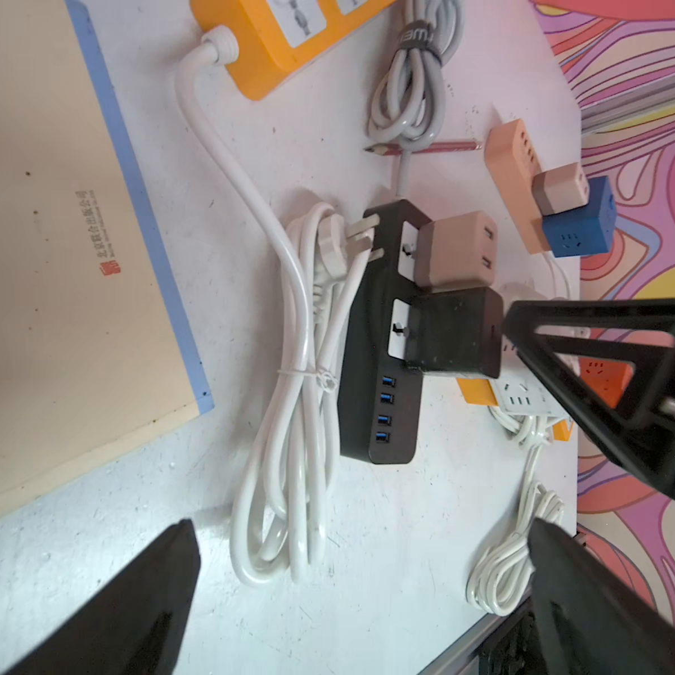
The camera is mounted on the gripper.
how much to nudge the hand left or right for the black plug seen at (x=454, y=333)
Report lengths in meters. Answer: Right by 0.057m
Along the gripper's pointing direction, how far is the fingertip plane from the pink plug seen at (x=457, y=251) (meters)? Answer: 0.168m
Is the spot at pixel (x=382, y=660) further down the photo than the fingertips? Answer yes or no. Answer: Yes
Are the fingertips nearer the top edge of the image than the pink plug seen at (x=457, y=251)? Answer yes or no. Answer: No
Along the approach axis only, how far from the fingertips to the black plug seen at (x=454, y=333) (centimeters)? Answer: 13.7cm
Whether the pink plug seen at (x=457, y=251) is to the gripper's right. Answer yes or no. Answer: Yes
